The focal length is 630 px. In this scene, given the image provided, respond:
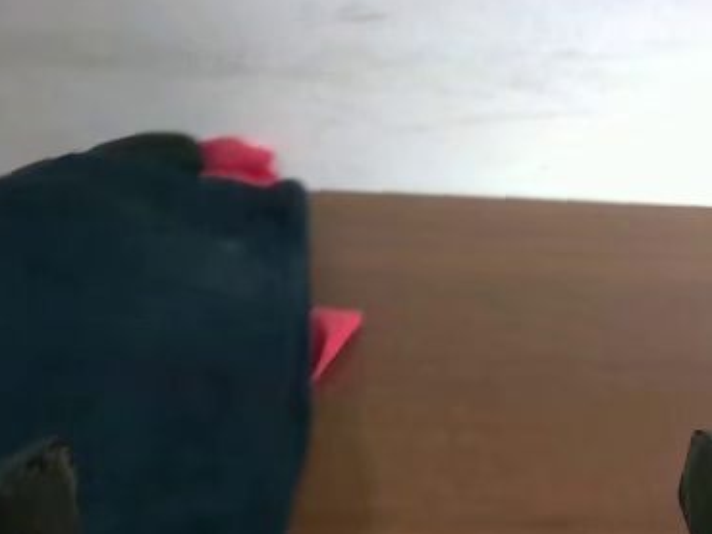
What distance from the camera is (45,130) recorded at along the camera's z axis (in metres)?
0.634

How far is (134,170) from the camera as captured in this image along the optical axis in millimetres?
521

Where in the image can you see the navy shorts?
(54,342)

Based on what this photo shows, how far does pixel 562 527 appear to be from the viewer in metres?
0.297

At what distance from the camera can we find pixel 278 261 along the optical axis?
0.443m

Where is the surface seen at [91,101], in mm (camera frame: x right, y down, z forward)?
(-257, -162, 615)

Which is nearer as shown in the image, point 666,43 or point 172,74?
point 666,43

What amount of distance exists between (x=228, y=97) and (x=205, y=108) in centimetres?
2.7

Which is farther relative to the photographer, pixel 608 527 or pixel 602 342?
pixel 602 342

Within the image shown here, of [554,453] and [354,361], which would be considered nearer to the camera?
[554,453]

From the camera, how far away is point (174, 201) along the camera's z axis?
493 mm

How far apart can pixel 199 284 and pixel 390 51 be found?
0.308 meters

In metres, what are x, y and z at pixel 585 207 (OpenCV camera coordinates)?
(0.228, -0.059, 0.610)

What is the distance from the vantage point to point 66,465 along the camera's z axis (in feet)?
0.317

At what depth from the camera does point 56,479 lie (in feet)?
0.305

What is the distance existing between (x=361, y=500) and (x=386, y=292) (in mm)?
191

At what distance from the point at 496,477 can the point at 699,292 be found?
0.871 feet

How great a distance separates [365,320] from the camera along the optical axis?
0.442 m
